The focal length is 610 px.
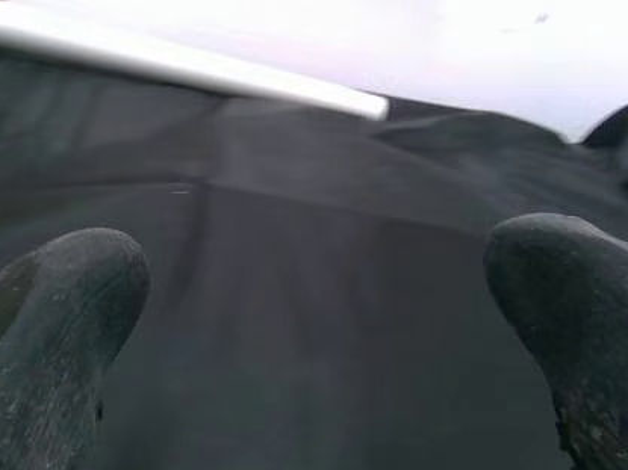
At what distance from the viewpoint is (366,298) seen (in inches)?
10.85

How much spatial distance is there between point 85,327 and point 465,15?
0.557m

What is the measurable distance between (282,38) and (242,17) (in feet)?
0.136

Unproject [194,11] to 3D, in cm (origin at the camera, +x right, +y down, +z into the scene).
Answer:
(-11.0, -20.7, 54.7)

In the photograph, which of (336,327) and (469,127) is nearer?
(336,327)

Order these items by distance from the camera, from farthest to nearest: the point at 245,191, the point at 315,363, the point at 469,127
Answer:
the point at 469,127 → the point at 245,191 → the point at 315,363

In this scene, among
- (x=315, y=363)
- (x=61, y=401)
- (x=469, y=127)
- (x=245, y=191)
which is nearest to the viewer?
(x=61, y=401)

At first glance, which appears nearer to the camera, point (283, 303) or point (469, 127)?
point (283, 303)

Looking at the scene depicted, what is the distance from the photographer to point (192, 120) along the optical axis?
0.438 meters

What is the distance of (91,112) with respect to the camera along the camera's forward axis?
41.2 cm

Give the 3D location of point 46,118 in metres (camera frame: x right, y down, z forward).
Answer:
(-0.179, -0.078, 0.393)

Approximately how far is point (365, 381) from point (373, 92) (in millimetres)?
410

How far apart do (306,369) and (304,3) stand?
41.9cm

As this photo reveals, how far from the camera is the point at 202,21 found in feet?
1.806

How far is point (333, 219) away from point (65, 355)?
27.7cm

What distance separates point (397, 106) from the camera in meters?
0.521

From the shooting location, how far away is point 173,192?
13.01 inches

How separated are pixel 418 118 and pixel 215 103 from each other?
6.50 inches

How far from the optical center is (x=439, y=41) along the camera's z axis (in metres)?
0.571

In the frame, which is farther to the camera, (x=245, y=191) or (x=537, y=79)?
(x=537, y=79)

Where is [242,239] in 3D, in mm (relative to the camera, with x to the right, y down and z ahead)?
(-35, 2, 300)

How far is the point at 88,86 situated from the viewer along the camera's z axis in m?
0.448

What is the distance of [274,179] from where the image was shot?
0.374 meters
